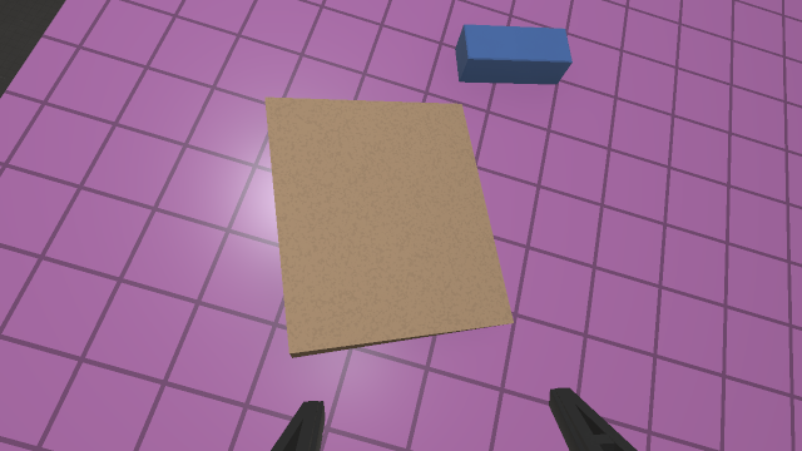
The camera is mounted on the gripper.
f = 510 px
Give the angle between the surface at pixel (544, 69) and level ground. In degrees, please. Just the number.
90
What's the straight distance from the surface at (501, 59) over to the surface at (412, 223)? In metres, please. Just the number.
0.13
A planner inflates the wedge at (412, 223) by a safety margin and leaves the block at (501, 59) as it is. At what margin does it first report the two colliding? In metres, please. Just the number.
0.02
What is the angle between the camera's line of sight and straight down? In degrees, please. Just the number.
21
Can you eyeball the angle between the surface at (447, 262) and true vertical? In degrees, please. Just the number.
80
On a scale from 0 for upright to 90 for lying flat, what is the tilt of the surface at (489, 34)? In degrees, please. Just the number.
90
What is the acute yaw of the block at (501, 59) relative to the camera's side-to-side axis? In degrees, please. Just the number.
4
